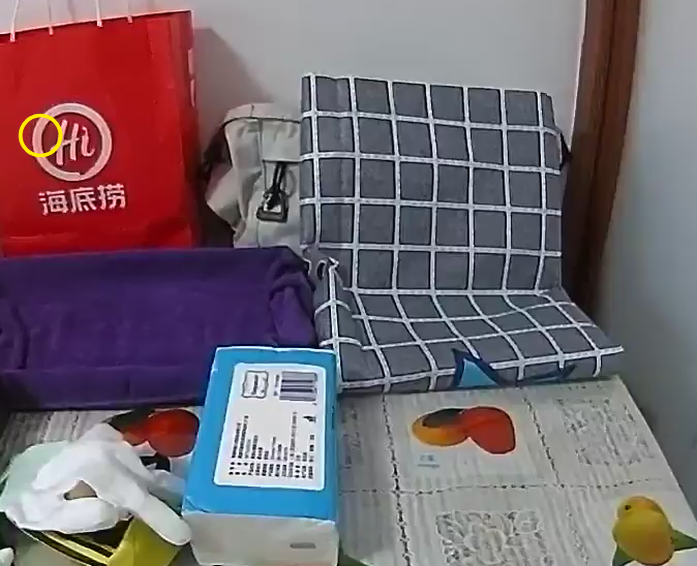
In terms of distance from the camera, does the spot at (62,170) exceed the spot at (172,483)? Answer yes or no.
Yes

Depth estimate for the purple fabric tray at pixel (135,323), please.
About 580 millimetres from the camera.

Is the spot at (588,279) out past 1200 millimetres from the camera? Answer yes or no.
No

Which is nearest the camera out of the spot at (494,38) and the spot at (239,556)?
That's the spot at (239,556).

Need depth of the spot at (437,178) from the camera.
It's 619 millimetres away.

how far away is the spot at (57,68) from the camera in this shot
Close to 562 millimetres.

